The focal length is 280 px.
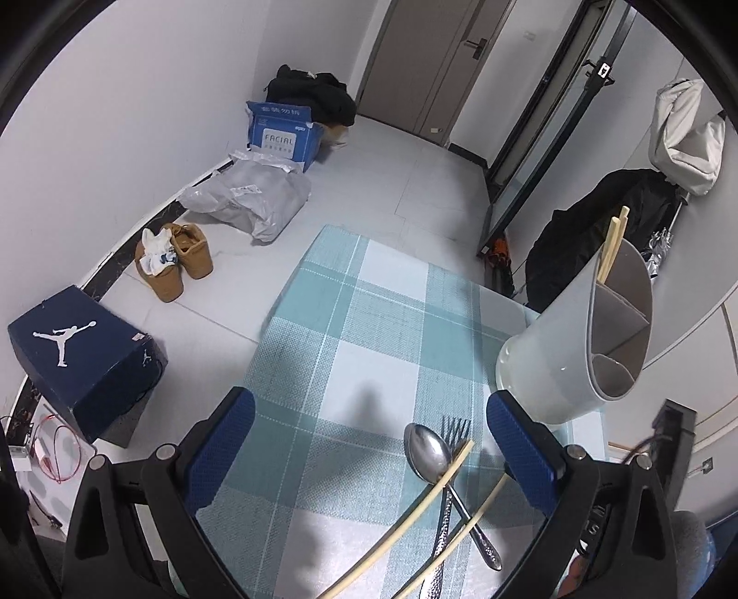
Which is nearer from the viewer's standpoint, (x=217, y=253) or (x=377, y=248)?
(x=377, y=248)

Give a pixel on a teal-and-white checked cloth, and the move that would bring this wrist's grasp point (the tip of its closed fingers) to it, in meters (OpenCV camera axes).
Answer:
(369, 323), offset (0.002, -0.027, 0.132)

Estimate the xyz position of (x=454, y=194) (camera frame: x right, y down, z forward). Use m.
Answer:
(0.503, -0.708, 1.508)

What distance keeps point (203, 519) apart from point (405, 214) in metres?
1.247

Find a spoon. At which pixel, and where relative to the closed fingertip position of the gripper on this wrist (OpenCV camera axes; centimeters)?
(427, 449), offset (4.6, 7.0, 6.9)

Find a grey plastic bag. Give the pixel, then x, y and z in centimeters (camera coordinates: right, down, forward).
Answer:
[254, 198], at (-34.2, -35.0, 75.9)

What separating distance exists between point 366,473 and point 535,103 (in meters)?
2.313

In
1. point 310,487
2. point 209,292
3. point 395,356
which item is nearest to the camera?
point 310,487

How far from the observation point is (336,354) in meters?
0.234

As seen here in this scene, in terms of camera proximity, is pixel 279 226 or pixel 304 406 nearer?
pixel 304 406

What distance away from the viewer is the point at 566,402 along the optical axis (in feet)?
0.614

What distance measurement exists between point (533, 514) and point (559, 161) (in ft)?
4.011

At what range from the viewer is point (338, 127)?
108.8 centimetres

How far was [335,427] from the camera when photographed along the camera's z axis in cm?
20.0

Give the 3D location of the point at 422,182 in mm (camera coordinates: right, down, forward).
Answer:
(308, -746, 1462)

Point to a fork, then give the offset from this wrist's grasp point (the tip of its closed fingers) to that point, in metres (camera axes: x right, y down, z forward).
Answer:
(457,426), offset (0.078, 0.063, 0.097)

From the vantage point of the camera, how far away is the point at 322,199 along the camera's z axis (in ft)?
3.560

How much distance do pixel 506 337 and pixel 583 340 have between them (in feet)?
0.481

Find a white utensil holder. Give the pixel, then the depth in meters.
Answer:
(554, 369), 0.191 meters

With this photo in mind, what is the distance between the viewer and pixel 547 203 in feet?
2.967

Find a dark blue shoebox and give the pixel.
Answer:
[88,360]

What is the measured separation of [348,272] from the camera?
0.290 m

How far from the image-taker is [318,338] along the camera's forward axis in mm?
237
